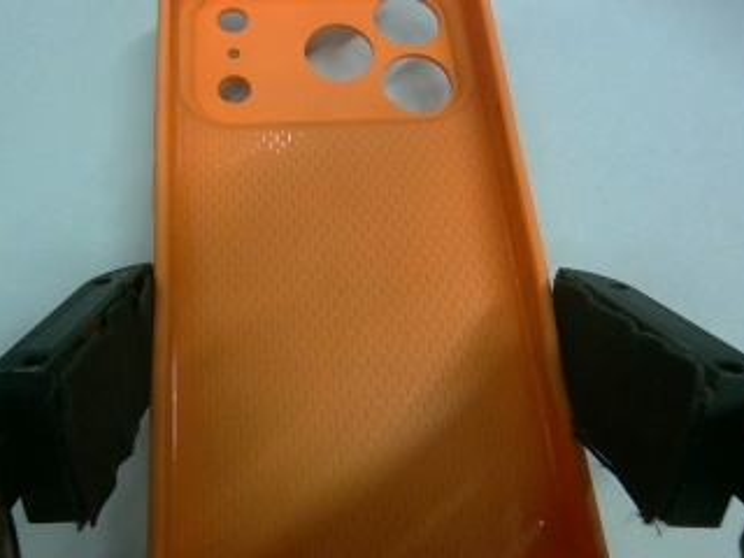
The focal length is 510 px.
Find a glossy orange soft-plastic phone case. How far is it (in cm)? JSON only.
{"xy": [361, 435], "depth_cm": 8.6}
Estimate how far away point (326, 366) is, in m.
0.090
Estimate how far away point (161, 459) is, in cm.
8.1
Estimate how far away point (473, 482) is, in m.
0.085
